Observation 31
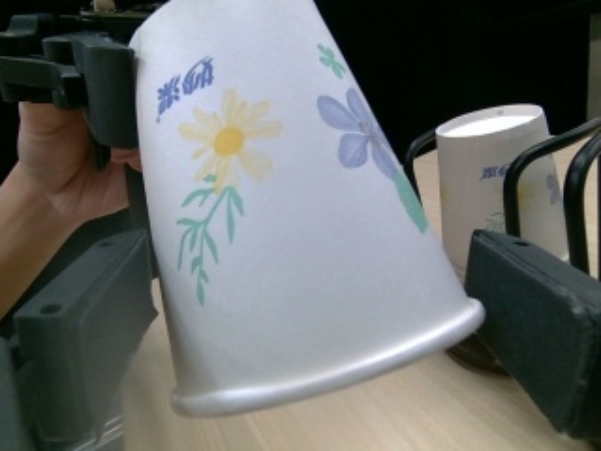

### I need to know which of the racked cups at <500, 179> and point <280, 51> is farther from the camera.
The racked cups at <500, 179>.

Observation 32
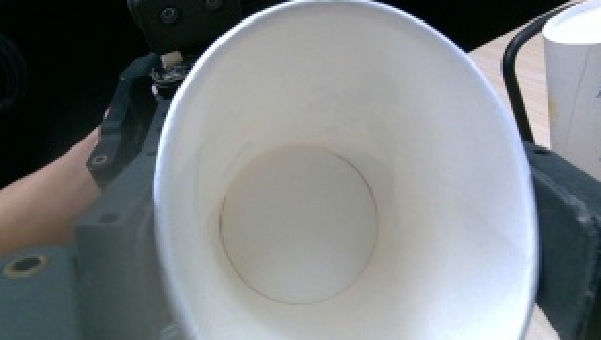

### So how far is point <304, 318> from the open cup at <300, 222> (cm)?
About 2.9cm.

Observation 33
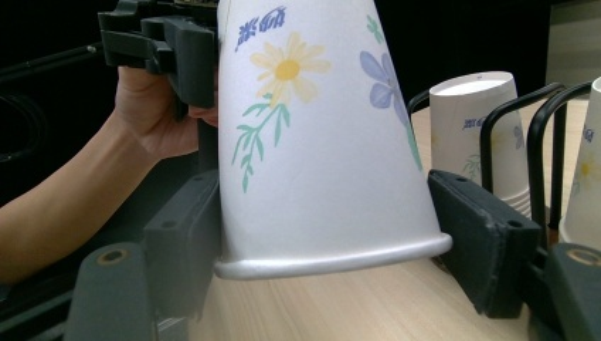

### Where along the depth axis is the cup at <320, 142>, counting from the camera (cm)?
About 6.2cm.

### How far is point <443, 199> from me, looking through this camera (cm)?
About 7.7cm.

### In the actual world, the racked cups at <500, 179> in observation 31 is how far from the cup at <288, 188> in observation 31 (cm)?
About 16.8cm.

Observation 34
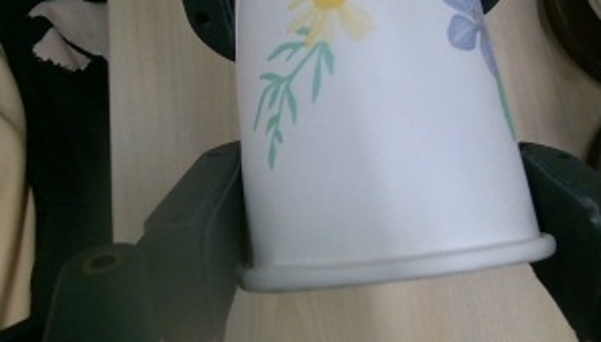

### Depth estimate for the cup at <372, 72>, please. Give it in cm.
About 6.3cm.

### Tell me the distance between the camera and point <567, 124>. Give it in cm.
About 19.3cm.

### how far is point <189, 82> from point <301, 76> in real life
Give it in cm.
About 15.7cm.

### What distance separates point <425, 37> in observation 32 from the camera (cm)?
About 8.4cm.

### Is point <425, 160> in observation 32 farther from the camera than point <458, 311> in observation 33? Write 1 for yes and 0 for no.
0

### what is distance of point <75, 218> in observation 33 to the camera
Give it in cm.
About 29.4cm.

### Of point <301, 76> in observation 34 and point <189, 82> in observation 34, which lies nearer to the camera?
Point <301, 76> in observation 34.

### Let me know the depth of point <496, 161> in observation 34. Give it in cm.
About 6.5cm.

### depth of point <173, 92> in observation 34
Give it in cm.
About 21.1cm.

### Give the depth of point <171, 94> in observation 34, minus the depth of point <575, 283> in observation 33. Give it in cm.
16.2cm.

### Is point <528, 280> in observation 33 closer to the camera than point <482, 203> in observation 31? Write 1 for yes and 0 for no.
1

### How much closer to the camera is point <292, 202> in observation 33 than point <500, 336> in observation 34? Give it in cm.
12.3cm.

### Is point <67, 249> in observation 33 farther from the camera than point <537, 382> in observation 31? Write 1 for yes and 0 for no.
1

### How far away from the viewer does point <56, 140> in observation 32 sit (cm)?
About 105.1cm.

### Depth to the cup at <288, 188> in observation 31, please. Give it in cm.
About 8.2cm.

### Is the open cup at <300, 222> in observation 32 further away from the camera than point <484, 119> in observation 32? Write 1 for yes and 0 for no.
1

